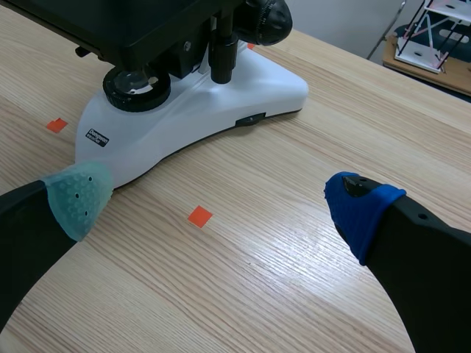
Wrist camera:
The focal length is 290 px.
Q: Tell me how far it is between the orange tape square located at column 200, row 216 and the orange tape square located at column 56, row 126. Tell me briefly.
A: My estimate is 0.214 m.
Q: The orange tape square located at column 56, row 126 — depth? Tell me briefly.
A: About 0.347 m from the camera.
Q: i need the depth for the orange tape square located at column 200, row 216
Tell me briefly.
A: It's roughly 0.307 m from the lens.
